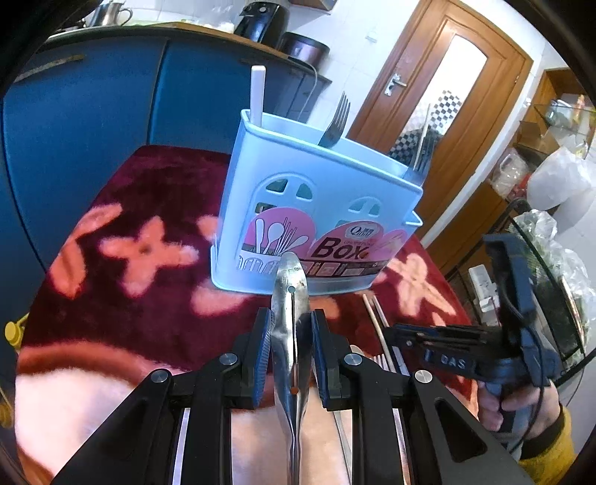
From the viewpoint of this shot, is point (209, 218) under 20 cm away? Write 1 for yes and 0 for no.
0
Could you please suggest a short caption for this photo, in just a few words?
Gripper sorting cutlery in a kitchen
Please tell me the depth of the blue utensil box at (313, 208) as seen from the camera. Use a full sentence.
In this image, the depth of the blue utensil box at (313, 208) is roughly 15.1 cm.
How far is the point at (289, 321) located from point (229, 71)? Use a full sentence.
The distance of the point at (289, 321) from point (229, 71) is about 75.6 cm.
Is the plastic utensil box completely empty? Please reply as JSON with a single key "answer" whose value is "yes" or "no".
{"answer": "no"}
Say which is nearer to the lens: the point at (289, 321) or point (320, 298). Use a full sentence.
The point at (289, 321) and point (320, 298) differ in depth, and the closer of them is the point at (289, 321).
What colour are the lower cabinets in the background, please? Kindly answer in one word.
Blue
